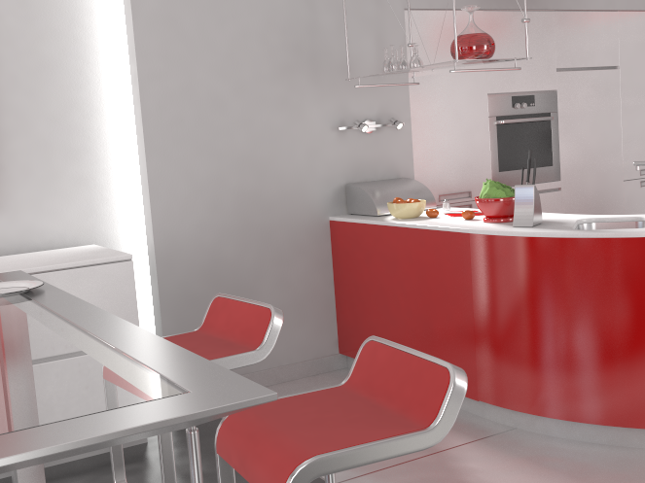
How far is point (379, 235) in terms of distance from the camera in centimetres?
445

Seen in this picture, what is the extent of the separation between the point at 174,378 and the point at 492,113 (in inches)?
175

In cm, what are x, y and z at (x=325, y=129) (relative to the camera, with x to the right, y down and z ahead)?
(2, -62, 481)

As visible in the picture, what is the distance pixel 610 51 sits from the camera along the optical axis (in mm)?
5919

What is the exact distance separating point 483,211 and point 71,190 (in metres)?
2.04

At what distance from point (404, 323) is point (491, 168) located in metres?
1.54

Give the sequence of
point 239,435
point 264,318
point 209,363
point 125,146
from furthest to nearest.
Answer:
point 125,146 > point 264,318 > point 239,435 > point 209,363

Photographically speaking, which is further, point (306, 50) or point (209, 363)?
point (306, 50)

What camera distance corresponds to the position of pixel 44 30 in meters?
4.20

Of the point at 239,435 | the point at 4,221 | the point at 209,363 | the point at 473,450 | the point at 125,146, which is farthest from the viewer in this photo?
the point at 125,146

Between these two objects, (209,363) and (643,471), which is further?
(643,471)

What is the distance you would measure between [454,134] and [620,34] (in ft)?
5.26

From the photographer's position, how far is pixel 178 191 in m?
4.40

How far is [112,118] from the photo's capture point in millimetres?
4407

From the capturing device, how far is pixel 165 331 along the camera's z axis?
4.42 metres

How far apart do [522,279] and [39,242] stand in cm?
234

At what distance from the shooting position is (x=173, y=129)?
14.3ft

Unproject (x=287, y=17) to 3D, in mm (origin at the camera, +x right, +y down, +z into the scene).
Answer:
(-189, -1213, 4645)

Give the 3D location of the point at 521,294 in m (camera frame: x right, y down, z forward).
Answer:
(0.84, 0.22, 3.65)

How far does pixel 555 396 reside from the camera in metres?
3.61

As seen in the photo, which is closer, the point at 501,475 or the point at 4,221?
the point at 501,475

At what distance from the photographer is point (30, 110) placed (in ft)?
13.8

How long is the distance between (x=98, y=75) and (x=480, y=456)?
2.61 metres
